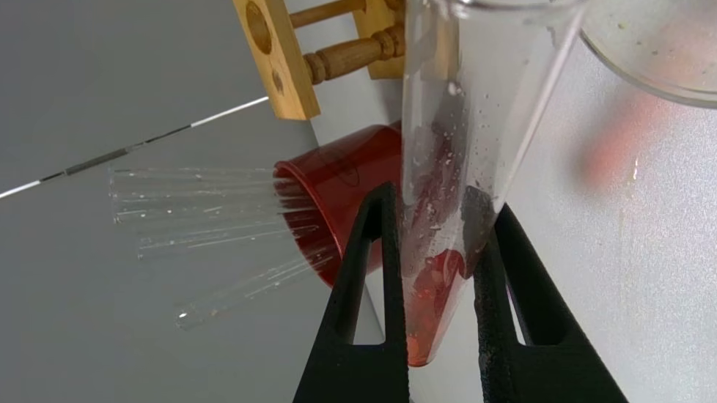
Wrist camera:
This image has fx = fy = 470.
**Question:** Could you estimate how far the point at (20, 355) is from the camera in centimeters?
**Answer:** 38.1 cm

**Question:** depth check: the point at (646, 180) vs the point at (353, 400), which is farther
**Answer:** the point at (646, 180)

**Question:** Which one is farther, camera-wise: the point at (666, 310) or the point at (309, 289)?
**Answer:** the point at (309, 289)

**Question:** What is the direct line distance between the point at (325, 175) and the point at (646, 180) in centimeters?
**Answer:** 14.6 cm

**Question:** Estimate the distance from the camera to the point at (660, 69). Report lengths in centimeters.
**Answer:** 12.1 cm

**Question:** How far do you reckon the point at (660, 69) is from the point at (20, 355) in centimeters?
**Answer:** 45.7 cm

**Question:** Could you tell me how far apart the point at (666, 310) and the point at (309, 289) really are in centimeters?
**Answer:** 35.4 cm

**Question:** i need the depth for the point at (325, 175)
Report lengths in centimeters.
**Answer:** 24.4 cm

